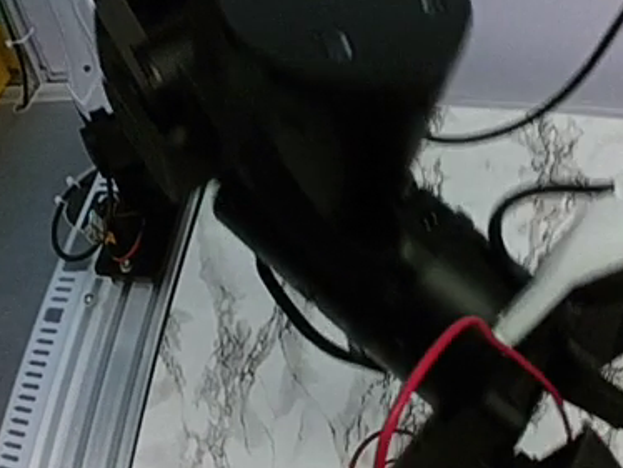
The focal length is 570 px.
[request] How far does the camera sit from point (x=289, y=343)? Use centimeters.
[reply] 45.8 centimeters
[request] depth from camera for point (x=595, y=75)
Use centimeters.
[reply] 62.8 centimeters
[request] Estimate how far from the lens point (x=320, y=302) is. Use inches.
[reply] 7.4 inches
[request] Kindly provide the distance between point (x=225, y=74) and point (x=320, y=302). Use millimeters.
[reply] 86 millimeters
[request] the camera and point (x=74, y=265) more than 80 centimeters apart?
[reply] nope
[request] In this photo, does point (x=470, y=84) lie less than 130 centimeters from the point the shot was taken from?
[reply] yep
